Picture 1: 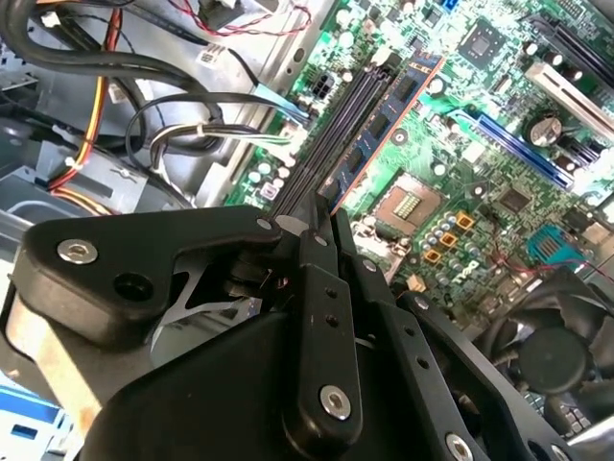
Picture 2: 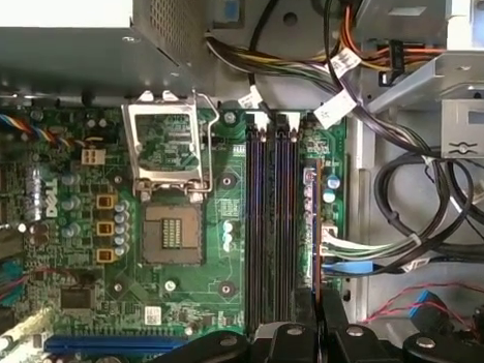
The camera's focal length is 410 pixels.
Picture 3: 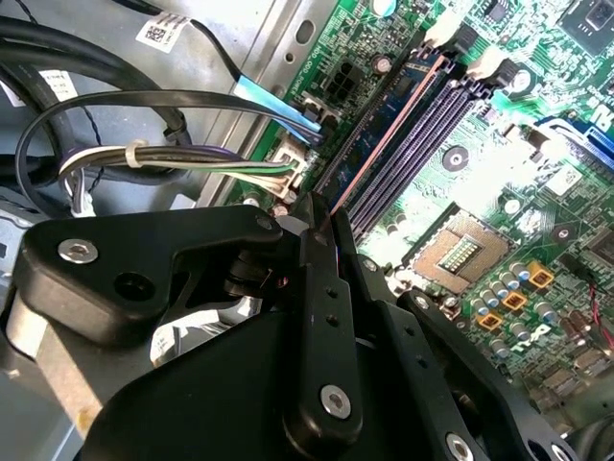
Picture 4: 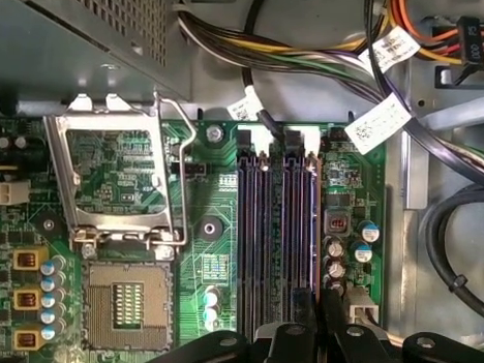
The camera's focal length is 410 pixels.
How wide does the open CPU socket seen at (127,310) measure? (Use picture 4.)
For the open CPU socket seen at (127,310), the width is 40 millimeters.
